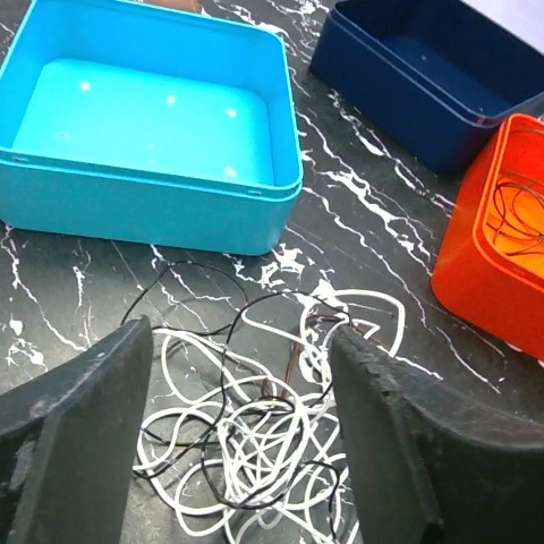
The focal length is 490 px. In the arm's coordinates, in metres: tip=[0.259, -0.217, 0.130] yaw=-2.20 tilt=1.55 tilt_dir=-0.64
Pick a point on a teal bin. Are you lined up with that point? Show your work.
Teal bin: pixel (138, 150)
Spot straight below the gripper: (184, 457)
Error right in the image ≈ -0.050 m
Error up in the image ≈ 0.213 m
Image right, in the arm's axes = (cos(yaw), sin(yaw)) = (cos(-2.20), sin(-2.20)) = (-0.589, -0.808)
Image up, in the arm's axes = (-sin(yaw), cos(yaw)) = (0.808, -0.589)
Move = error right * image right + error up * image up = -0.050 * (-0.589, -0.808) + 0.213 * (0.808, -0.589) = (0.202, -0.085) m
Goal = tip + move = (0.259, -0.217) + (0.202, -0.085) = (0.461, -0.302) m
Distance to move = sqrt(0.202^2 + (-0.085)^2) = 0.219 m
Lined up (within 0.02 m)? 0.219 >= 0.02, so no
